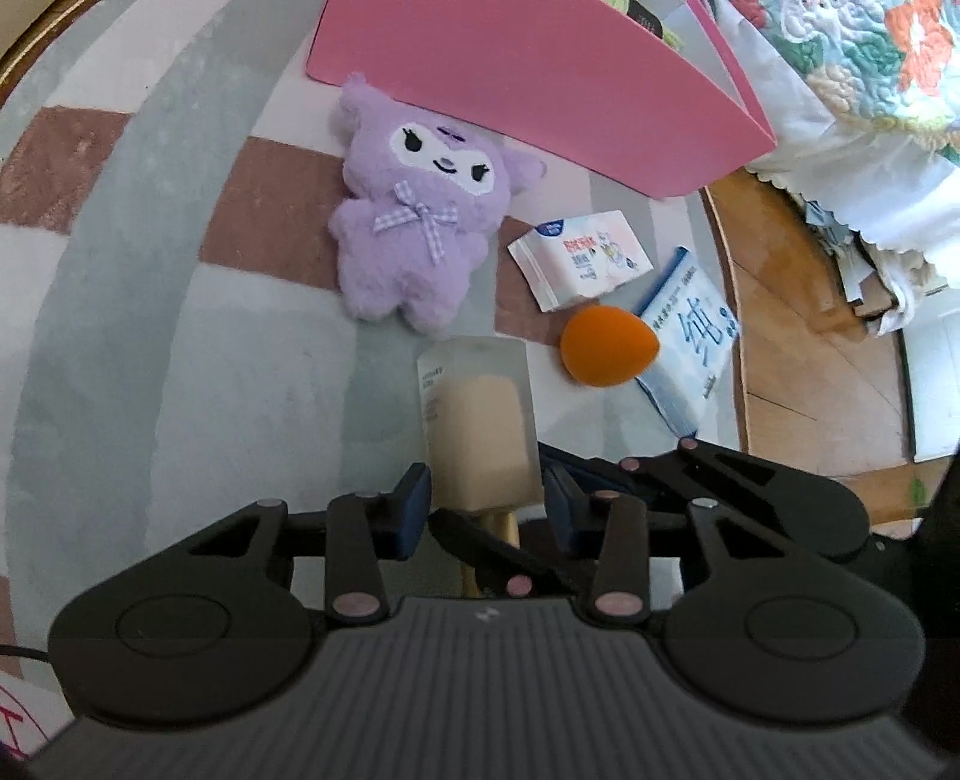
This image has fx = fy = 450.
- If something is placed just right of the white wipes pack at (578, 258) in the picture, is it on the side of the white wipes pack at (578, 258) that faces the purple plush toy?
(A) yes
(B) no
- (B)
- Using only one horizontal arrow key, which one, right or left, walks a crosshair from the purple plush toy onto the blue wipes pack at (690, 336)?
(A) left
(B) right
- (B)
